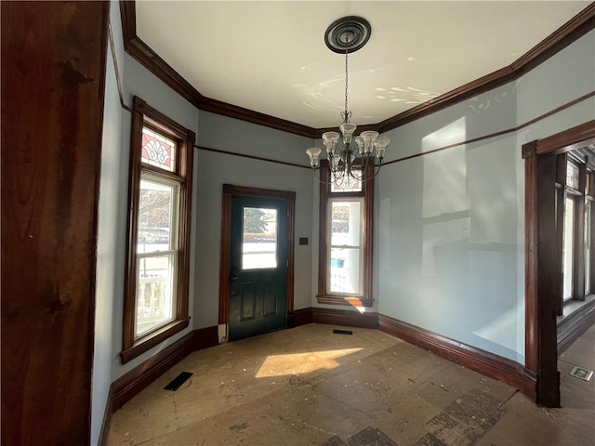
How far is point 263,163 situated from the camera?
3674 millimetres

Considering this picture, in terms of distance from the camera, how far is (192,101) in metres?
3.07

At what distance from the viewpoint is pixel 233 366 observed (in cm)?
276

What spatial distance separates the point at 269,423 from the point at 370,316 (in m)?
2.31

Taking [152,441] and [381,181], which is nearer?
[152,441]

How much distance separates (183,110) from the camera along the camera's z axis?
2.91 m

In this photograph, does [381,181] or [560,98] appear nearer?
[560,98]

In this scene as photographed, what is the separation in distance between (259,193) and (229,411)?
97.0 inches

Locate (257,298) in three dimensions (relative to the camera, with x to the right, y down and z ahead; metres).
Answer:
(-0.57, 1.07, 3.60)

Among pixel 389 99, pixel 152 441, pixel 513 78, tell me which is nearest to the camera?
pixel 152 441

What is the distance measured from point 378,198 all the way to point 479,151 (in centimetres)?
141

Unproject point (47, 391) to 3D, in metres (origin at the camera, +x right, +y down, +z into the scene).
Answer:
(-0.72, 0.49, 0.74)

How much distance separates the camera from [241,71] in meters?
2.63

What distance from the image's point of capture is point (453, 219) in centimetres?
299

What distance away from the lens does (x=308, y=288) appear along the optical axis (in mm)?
4055

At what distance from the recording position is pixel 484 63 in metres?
2.45

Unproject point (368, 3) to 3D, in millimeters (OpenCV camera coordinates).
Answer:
(507, -1567, 1814)

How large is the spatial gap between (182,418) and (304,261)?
244 cm

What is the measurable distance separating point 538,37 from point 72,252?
3400 millimetres

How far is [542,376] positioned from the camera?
7.25 feet

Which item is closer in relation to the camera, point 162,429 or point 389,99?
point 162,429

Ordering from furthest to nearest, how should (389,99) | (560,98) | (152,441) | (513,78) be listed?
(389,99) → (513,78) → (560,98) → (152,441)

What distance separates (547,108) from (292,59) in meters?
2.29
